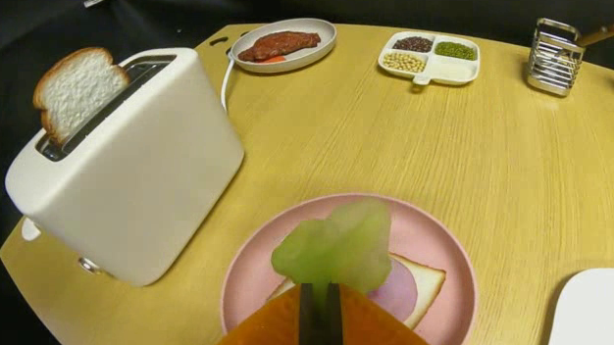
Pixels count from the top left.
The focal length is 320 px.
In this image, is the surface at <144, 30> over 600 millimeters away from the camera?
yes

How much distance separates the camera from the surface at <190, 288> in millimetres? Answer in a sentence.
The depth of the surface at <190, 288> is 277 millimeters.

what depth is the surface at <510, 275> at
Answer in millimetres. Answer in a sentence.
The photo places the surface at <510, 275> at a depth of 229 millimeters.

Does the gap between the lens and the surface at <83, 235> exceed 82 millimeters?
yes

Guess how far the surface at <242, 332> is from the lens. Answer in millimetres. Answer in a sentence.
In this image, the depth of the surface at <242, 332> is roughly 101 millimeters.

